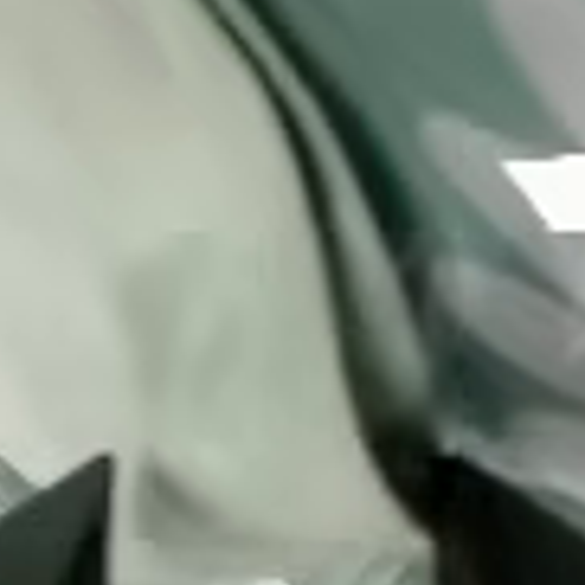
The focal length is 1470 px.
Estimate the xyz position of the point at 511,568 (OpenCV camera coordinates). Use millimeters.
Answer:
(24, 30, 162)

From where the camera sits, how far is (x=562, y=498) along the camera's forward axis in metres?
0.177

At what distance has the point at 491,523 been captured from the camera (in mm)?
172

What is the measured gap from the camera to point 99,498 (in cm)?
18.1

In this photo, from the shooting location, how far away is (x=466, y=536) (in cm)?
17.7

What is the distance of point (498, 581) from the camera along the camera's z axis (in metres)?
0.163

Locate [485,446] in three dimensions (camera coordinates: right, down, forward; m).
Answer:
(0.023, 0.019, 0.180)

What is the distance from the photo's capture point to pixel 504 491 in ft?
0.599

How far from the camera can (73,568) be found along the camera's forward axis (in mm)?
162

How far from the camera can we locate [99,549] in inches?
7.07

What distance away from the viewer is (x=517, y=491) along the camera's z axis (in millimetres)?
183
